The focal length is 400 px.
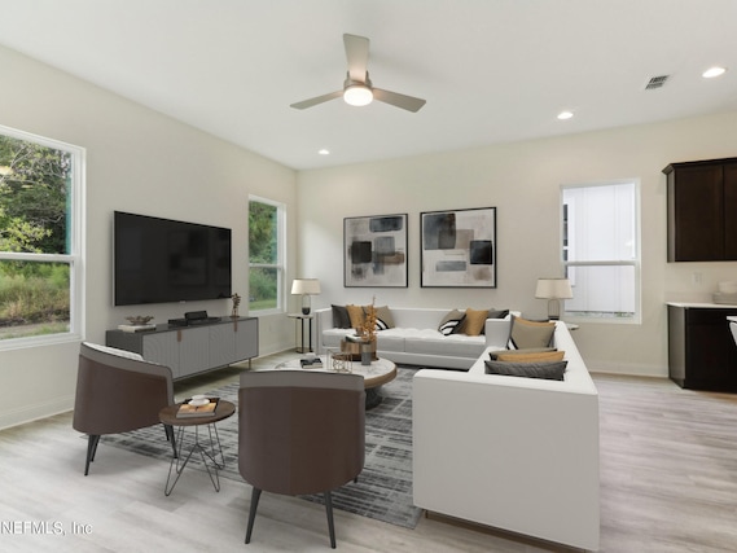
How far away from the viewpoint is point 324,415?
1816 mm

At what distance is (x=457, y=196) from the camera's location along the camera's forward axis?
19.3 feet

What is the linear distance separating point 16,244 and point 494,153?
18.1 feet

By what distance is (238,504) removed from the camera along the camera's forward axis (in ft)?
7.09

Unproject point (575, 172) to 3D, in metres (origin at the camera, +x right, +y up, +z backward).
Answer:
(2.71, 1.36, -5.25)

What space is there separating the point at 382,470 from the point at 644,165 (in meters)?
4.84

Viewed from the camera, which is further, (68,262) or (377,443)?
(68,262)

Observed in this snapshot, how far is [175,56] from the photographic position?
3.29m

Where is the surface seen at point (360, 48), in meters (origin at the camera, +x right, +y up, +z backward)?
(-0.06, 1.60, -2.79)

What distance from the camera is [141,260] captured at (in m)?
4.17

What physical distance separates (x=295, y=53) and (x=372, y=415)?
3115 mm

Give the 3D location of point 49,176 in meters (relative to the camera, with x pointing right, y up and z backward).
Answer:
(-2.91, 0.91, -3.60)

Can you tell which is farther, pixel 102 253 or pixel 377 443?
pixel 102 253

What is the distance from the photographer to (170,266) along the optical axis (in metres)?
4.48

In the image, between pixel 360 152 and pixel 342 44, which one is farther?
pixel 360 152

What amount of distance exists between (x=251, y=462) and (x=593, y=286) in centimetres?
497

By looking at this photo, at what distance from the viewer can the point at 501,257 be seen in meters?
5.63

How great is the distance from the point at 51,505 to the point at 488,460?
2311mm

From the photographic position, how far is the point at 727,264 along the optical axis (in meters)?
4.61

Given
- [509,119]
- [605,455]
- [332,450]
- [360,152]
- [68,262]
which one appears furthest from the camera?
[360,152]

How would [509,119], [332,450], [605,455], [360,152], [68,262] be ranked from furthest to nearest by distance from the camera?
[360,152] → [509,119] → [68,262] → [605,455] → [332,450]

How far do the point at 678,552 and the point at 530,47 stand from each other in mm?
3357

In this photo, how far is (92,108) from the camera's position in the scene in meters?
3.81
